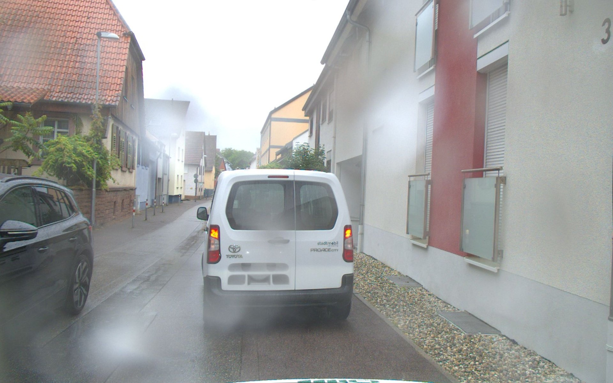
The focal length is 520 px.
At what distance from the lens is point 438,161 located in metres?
8.35

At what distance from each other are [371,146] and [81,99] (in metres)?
11.2

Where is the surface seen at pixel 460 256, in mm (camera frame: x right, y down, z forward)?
(2105, 921, 7286)

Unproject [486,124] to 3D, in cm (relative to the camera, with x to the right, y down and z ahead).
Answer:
(234, -81, 688)

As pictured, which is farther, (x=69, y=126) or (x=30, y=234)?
(x=69, y=126)

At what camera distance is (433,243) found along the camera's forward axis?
841 centimetres

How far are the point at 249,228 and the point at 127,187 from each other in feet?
65.0

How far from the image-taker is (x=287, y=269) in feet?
18.7

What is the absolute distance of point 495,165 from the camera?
668 cm

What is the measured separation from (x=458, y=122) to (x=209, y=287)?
14.1 feet

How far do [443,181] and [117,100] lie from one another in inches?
569

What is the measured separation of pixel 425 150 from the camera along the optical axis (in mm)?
9465

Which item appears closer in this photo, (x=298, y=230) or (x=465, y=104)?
(x=298, y=230)

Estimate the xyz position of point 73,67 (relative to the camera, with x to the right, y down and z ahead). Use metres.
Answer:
(-9.00, -4.36, 19.51)

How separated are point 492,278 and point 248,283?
2.97 metres

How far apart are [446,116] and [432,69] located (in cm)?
111

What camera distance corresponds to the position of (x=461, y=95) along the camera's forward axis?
24.5 feet

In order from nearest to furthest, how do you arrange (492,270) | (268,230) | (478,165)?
1. (268,230)
2. (492,270)
3. (478,165)

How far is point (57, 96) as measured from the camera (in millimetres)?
18466

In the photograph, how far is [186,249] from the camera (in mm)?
5511

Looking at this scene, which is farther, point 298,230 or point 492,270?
point 492,270

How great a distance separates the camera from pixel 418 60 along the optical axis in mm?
9540

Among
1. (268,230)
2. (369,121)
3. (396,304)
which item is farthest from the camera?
(369,121)
